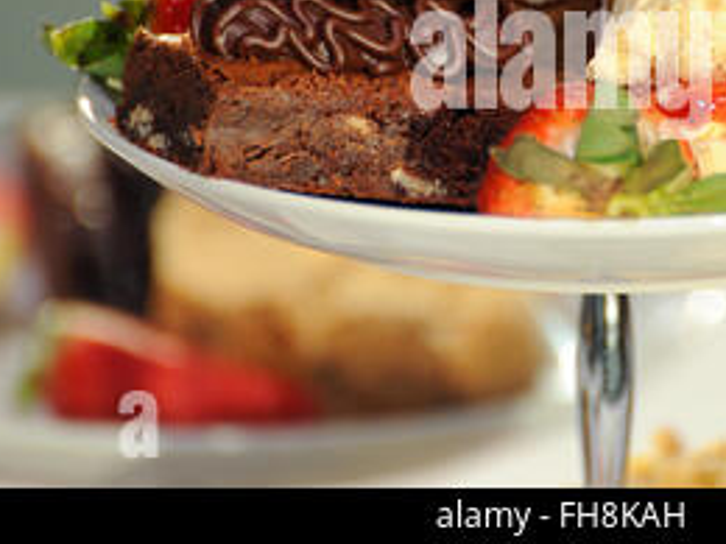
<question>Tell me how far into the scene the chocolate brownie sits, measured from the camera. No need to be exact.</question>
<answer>Roughly 46cm from the viewpoint.</answer>
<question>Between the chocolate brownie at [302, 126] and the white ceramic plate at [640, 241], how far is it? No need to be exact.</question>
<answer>About 9cm, straight-line.</answer>
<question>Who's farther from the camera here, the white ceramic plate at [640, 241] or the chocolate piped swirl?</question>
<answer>The chocolate piped swirl is further.</answer>
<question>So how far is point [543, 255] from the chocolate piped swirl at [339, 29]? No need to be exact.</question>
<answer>Just about 8cm.</answer>
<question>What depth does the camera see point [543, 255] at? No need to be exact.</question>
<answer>Looks like 40cm.</answer>
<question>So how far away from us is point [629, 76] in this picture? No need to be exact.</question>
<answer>Its depth is about 44cm.</answer>
